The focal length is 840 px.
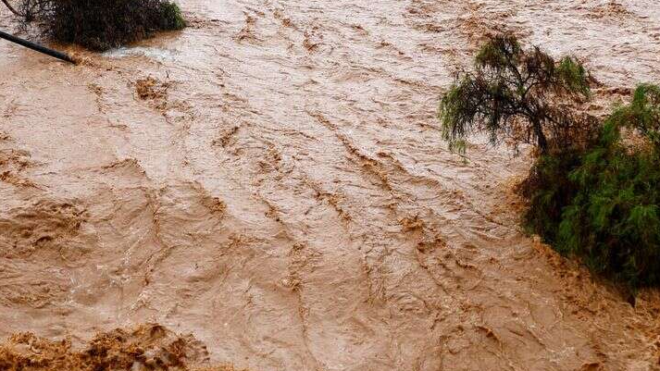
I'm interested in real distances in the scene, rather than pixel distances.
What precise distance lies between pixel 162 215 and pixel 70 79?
12.7 ft

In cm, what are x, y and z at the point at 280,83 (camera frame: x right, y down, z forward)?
(-55, -117, 964)

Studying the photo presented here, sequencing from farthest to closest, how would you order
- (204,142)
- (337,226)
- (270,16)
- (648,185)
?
(270,16)
(204,142)
(337,226)
(648,185)

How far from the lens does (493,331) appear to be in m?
5.23

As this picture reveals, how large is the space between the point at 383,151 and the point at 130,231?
2441mm

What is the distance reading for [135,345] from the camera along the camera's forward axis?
16.4ft

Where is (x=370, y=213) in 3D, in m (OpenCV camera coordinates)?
(0.34, 0.22, 6.70)

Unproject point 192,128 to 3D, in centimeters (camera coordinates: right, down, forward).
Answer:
(-134, -58, 849)

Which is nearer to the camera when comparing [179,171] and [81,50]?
[179,171]

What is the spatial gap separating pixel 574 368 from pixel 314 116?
4507 mm

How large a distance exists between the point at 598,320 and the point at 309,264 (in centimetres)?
204

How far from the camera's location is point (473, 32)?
11.1 metres

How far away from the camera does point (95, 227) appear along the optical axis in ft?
21.5

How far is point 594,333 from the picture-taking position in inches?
202

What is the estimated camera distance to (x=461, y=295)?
220 inches

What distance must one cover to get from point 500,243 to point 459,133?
106 centimetres

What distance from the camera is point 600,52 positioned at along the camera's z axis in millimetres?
10211

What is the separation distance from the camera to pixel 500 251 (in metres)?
6.05

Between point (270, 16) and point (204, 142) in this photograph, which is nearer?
point (204, 142)

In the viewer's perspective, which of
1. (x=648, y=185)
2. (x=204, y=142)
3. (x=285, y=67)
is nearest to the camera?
(x=648, y=185)

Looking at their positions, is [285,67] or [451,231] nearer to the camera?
[451,231]

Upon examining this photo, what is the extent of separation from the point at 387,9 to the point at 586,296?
7883 millimetres

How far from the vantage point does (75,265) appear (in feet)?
19.9
